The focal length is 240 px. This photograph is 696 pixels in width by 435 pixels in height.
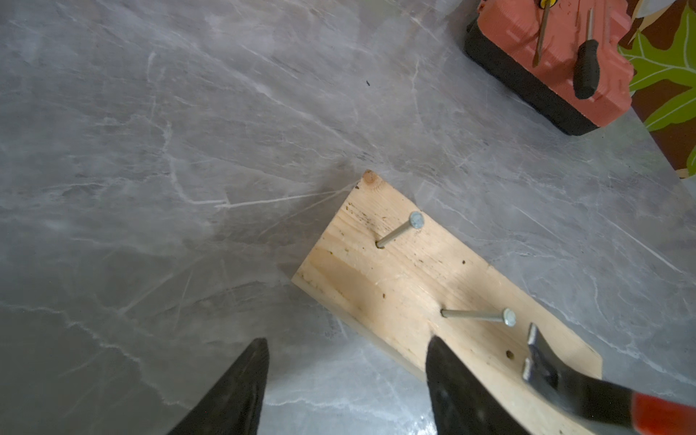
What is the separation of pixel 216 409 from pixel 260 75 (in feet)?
0.710

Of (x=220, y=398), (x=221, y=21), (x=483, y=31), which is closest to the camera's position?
(x=220, y=398)

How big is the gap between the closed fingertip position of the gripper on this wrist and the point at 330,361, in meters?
0.070

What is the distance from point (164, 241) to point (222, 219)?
0.034 m

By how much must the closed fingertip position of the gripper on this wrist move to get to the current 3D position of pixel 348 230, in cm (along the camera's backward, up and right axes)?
(-4.7, 4.2, 0.1)

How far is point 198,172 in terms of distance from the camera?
0.547 feet

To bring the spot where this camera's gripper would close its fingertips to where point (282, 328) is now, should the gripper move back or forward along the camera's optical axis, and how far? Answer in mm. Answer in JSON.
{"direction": "forward", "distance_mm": 57}

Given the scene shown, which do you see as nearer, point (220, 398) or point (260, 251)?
point (220, 398)

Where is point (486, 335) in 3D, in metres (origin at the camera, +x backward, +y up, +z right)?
(-0.147, -0.068, 0.084)

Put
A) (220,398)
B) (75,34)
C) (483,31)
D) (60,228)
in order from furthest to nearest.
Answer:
(483,31), (75,34), (60,228), (220,398)

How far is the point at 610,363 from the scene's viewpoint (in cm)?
21.8

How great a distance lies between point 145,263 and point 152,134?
0.083 meters

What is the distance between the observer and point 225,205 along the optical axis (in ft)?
0.542

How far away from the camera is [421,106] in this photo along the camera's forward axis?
25.1cm

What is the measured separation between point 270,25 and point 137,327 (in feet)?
0.807

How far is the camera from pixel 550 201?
0.865ft

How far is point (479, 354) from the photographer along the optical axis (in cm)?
14.2

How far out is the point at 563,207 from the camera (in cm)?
26.6

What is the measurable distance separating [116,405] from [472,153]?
314 mm

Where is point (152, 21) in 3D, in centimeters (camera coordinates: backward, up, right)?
(-19.3, 14.3, -15.4)

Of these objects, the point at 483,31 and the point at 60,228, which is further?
the point at 483,31

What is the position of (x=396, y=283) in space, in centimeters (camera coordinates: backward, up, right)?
(-14.1, -3.7, 2.9)

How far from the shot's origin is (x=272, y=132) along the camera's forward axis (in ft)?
0.633

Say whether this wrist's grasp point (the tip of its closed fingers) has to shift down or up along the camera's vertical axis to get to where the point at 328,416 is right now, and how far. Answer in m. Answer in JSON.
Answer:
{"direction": "down", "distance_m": 0.061}

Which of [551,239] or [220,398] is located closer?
[220,398]

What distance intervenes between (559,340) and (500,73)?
281 mm

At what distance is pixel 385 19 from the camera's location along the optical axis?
11.06 inches
